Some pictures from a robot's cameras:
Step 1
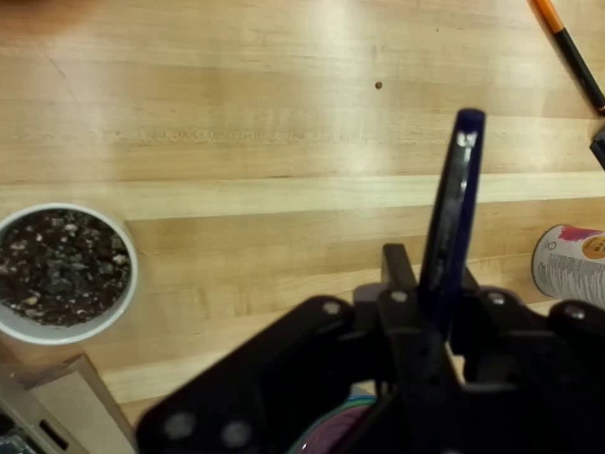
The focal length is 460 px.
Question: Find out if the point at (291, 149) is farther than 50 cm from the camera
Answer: No

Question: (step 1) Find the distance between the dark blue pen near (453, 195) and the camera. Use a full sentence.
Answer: The depth of the dark blue pen near (453, 195) is 13 cm.

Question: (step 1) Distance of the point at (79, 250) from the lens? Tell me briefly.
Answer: The point at (79, 250) is at a depth of 29 cm.

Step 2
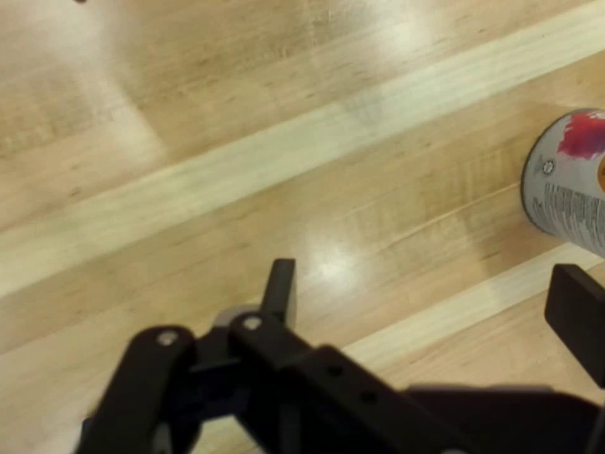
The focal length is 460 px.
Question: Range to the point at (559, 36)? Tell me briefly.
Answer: The depth of the point at (559, 36) is 23 cm.

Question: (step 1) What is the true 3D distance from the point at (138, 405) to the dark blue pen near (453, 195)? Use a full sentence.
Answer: The distance from the point at (138, 405) to the dark blue pen near (453, 195) is 31 cm.

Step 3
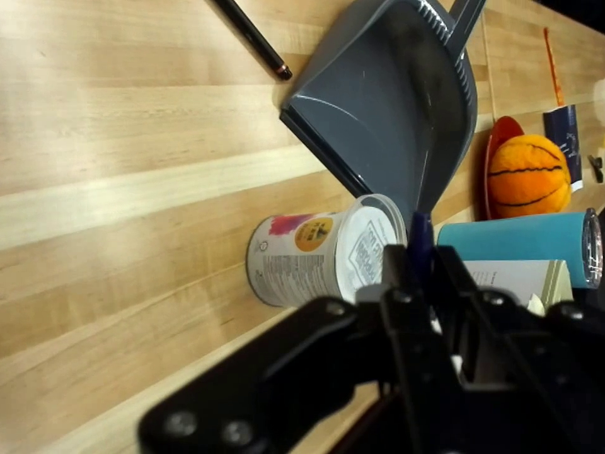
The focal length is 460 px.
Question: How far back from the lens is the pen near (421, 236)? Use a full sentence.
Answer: Along the camera's viewing axis, the pen near (421, 236) is 16 cm out.

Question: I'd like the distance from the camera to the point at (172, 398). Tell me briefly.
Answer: The point at (172, 398) sits 9 cm from the camera.

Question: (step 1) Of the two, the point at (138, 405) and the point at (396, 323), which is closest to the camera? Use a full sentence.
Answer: The nearer to the camera, of the point at (138, 405) and the point at (396, 323), is the point at (396, 323).

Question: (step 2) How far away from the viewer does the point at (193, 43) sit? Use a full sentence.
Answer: The estimated depth of the point at (193, 43) from the camera is 20 cm.

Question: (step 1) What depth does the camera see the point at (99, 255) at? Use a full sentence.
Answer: The point at (99, 255) lies at roughly 29 cm from the camera.

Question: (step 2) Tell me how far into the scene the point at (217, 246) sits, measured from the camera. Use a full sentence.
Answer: The picture puts the point at (217, 246) at a depth of 23 cm.

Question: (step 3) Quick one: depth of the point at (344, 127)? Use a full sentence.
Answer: The point at (344, 127) appears at a camera distance of 44 cm.

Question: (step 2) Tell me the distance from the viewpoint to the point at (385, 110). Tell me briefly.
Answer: The point at (385, 110) sits 22 cm from the camera.

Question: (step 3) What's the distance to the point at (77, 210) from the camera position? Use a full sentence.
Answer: The point at (77, 210) lies at roughly 27 cm from the camera.

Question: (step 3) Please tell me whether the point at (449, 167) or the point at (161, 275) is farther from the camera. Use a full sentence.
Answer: Of the two, the point at (449, 167) and the point at (161, 275), the farther is the point at (449, 167).

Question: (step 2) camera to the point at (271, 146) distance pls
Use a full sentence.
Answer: The camera is separated from the point at (271, 146) by 22 cm.

